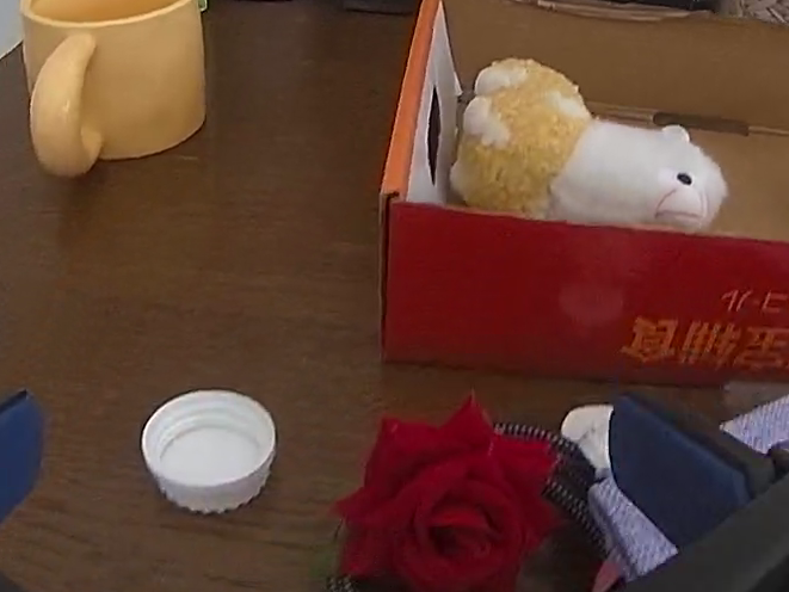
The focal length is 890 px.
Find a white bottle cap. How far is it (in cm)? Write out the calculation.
Location: (210, 449)
Endpoints: (141, 451), (276, 451)
Span in the image = 276 - 141 = 135 px
Physical span ≈ 4.2 cm
Depth = focal length × physical span / span in the image = 890 × 4.2 / 135 = 27.7 cm
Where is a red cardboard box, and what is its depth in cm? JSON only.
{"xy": [751, 312], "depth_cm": 27.9}
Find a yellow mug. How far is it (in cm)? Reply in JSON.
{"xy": [118, 67], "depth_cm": 42.2}
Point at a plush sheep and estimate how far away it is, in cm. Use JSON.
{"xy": [584, 156], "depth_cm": 36.0}
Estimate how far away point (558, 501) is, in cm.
23.9
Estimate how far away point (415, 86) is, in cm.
35.9
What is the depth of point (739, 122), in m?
0.478
